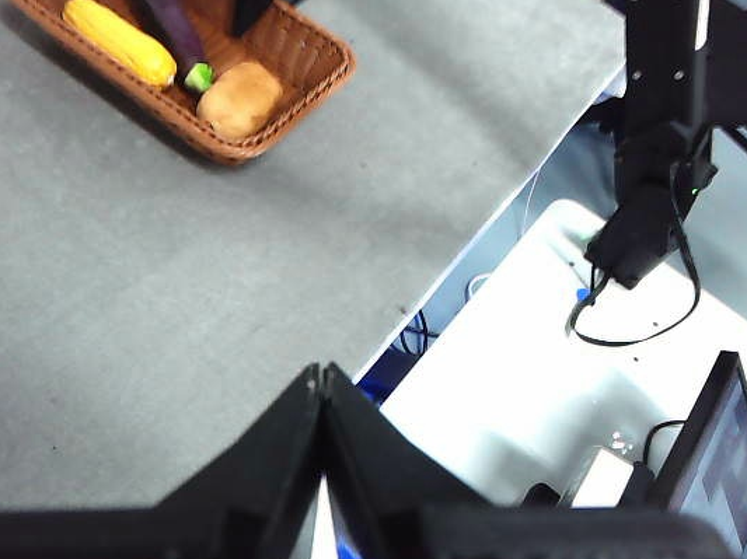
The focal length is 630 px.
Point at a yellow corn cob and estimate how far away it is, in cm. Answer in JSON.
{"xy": [119, 38], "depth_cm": 55.4}
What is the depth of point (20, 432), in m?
0.424
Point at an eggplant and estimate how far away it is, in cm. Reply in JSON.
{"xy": [157, 6], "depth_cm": 62.0}
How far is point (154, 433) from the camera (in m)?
0.443
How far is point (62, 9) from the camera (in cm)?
61.1
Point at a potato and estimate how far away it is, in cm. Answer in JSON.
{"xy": [237, 107], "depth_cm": 57.9}
